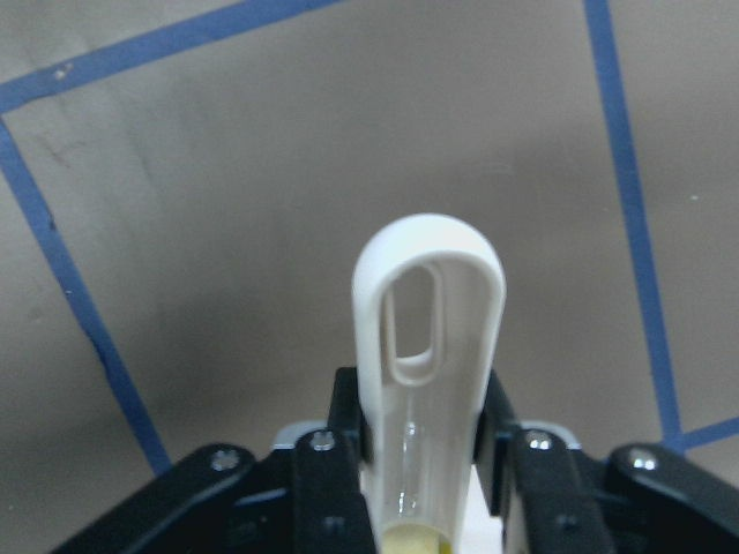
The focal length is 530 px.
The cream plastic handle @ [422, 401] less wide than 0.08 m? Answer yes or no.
Yes.
